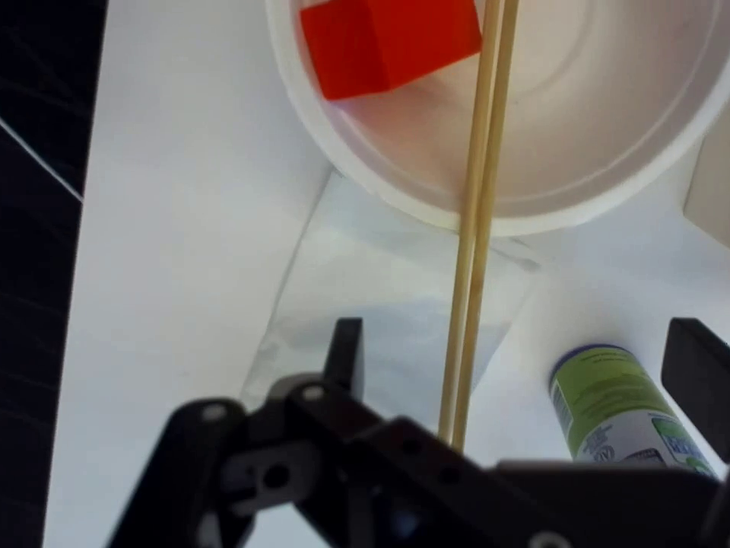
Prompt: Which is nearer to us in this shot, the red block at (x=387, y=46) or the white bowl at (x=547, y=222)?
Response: the red block

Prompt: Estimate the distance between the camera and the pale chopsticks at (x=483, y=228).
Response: about 19.1 cm

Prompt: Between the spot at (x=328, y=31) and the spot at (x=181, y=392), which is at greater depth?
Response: the spot at (x=181, y=392)

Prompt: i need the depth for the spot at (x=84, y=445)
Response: about 32.2 cm

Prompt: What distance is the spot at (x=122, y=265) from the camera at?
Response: about 27.4 cm

